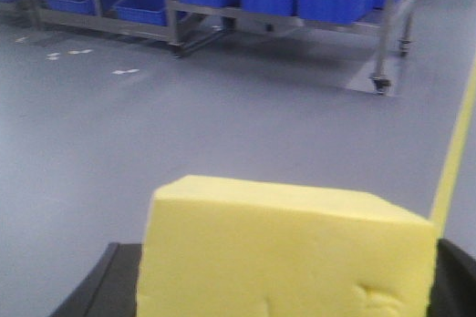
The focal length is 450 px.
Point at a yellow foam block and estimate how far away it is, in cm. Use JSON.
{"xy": [284, 283], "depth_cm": 8.7}
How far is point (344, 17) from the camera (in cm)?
242.8
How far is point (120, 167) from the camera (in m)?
2.004
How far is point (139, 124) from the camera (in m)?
2.346
